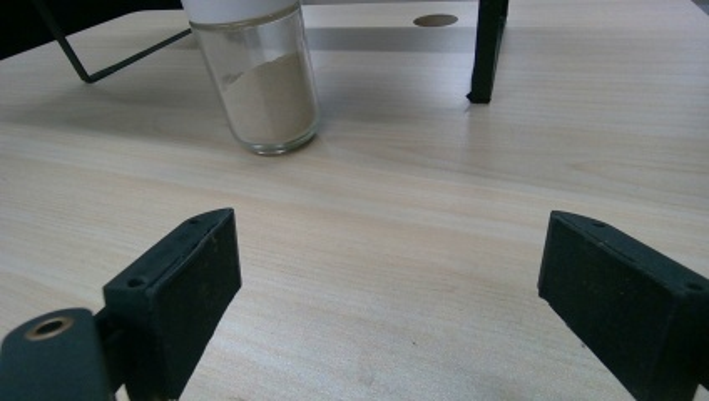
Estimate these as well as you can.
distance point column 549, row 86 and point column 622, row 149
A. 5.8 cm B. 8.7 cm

B. 8.7 cm

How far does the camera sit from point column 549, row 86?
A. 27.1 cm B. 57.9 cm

A. 27.1 cm

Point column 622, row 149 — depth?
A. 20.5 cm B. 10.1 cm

A. 20.5 cm

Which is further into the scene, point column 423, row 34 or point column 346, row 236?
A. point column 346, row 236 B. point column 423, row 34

B. point column 423, row 34

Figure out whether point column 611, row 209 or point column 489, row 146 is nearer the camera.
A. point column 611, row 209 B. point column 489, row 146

A. point column 611, row 209

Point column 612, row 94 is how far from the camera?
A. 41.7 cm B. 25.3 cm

B. 25.3 cm

